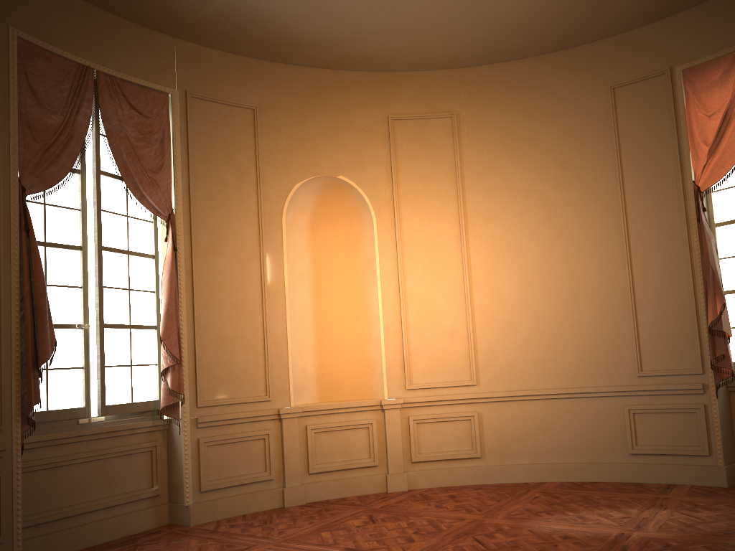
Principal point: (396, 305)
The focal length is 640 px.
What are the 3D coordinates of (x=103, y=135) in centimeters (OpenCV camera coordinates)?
(-235, -136, 511)

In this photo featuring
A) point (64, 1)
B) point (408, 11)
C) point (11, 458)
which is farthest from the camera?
point (408, 11)

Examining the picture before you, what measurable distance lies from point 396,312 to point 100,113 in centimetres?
314

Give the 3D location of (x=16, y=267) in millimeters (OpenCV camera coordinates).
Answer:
(-2598, -257, 4351)

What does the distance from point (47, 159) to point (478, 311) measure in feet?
13.0

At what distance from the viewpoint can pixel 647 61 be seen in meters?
6.00

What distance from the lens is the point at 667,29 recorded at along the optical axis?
5.89m

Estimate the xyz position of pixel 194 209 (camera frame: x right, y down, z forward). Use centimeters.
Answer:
(-179, -84, 562)

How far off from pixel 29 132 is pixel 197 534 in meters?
3.24

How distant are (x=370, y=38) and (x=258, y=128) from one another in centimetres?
135

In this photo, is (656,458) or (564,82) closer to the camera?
(656,458)

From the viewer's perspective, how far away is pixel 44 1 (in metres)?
4.76

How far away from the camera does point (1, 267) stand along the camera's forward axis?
423 centimetres

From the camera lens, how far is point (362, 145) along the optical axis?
21.3 ft

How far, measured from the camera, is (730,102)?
5.46 m

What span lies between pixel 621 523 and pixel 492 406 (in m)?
1.99

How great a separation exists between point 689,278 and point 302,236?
3.75m

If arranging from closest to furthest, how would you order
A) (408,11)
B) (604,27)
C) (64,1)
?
1. (64,1)
2. (408,11)
3. (604,27)

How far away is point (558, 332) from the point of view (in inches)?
246

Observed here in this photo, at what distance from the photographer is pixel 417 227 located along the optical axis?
6.50 m

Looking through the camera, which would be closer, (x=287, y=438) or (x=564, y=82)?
(x=287, y=438)

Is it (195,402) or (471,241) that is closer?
(195,402)

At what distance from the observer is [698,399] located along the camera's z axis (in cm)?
562
